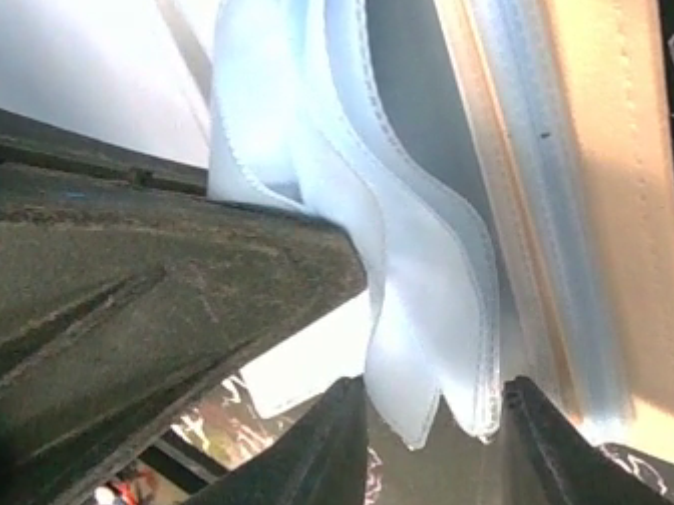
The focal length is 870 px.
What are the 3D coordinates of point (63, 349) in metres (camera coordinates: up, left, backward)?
(-0.015, 0.041, -0.136)

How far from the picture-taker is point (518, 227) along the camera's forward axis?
0.420 feet

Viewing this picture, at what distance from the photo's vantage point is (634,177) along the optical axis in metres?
0.11

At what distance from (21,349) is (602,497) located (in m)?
0.09

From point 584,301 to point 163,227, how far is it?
64 mm

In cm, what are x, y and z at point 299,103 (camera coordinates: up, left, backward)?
(2.0, 0.5, -12.2)

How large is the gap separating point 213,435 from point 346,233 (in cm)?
20.3

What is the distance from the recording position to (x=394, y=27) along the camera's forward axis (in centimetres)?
12.3

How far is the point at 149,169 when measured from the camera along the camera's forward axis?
0.470 feet

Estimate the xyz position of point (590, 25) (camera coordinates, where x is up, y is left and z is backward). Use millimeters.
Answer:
(28, -31, -104)

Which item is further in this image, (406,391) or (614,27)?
(406,391)

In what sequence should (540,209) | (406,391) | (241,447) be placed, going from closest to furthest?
(540,209)
(406,391)
(241,447)

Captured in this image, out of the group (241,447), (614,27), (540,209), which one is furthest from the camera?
(241,447)

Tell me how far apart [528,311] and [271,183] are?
45mm

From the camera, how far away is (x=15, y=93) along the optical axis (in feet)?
0.63

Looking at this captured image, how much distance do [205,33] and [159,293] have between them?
47 millimetres

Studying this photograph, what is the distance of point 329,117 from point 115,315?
0.05 m

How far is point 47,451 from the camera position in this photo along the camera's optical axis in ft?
0.47

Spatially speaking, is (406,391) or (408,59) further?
(406,391)

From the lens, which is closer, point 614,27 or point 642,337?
point 614,27

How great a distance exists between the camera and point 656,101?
106 millimetres

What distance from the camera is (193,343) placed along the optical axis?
145 mm

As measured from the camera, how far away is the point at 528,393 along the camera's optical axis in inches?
5.01
